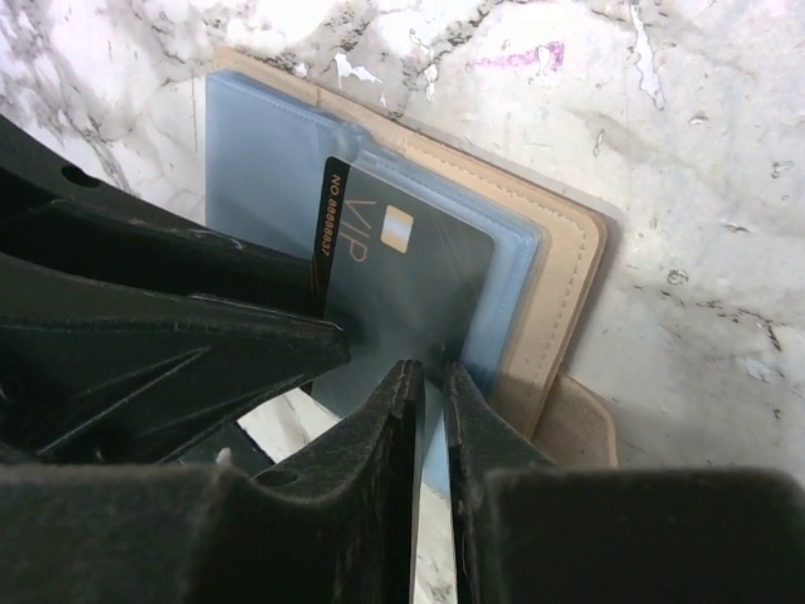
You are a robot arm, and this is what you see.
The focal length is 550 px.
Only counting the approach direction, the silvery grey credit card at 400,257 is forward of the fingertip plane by 23 mm.
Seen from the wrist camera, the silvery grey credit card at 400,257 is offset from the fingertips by 9 mm to the left.
